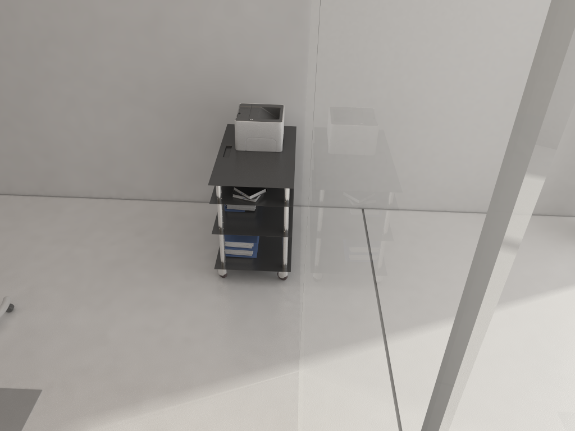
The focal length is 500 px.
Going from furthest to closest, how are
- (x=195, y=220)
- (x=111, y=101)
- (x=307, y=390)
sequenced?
(x=195, y=220), (x=111, y=101), (x=307, y=390)

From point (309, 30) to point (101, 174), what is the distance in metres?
2.26

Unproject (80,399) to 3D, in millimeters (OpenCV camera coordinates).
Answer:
(-1203, 1073, 2896)

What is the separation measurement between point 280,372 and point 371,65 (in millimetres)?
2829

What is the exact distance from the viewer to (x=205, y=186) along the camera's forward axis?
180 inches

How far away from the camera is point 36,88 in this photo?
13.4ft

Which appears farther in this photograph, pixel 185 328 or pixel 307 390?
pixel 185 328

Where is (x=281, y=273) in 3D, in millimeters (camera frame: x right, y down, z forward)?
(-44, 432, 3739)

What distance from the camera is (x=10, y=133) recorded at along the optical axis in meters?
4.33

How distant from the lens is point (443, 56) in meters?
0.25

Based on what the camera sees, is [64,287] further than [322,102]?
Yes

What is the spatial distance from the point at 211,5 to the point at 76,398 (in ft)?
9.25

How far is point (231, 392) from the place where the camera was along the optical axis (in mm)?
2962

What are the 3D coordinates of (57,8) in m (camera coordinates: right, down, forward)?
(-1.73, -1.55, 3.74)

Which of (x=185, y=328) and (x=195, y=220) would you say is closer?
(x=185, y=328)

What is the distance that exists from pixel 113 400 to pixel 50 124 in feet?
8.27

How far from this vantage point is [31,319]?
3.40m

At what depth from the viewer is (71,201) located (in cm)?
463

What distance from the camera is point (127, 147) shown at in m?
4.37

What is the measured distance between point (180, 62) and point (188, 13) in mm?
381

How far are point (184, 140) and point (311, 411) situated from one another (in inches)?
131

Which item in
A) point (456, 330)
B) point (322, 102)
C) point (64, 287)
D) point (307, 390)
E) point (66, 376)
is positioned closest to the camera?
point (456, 330)

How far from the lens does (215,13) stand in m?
3.72
